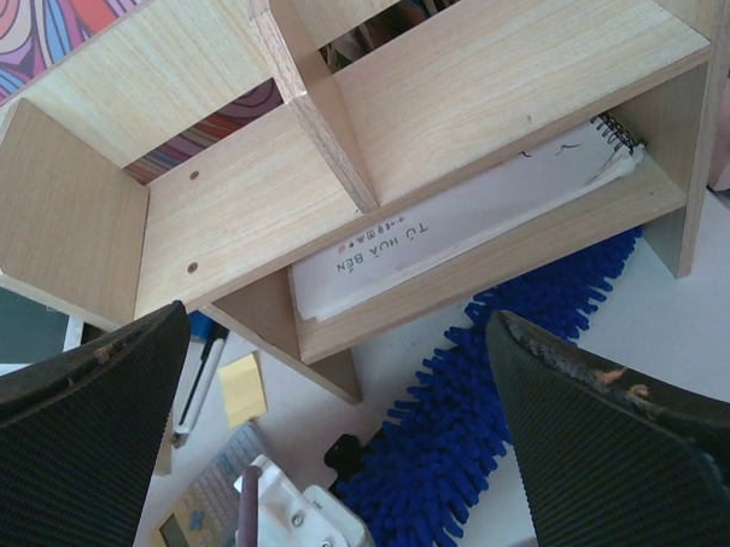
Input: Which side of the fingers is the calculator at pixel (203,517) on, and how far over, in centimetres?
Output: 14.3 centimetres to the left
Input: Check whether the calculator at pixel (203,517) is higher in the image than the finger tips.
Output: No
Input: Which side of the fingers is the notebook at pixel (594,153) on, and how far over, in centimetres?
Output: 18.6 centimetres to the right
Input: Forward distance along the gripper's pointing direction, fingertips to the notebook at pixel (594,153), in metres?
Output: Approximately 0.206 metres
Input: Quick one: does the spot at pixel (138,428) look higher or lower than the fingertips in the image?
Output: Lower
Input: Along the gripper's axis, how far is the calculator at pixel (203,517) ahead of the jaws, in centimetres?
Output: Approximately 2.7 centimetres
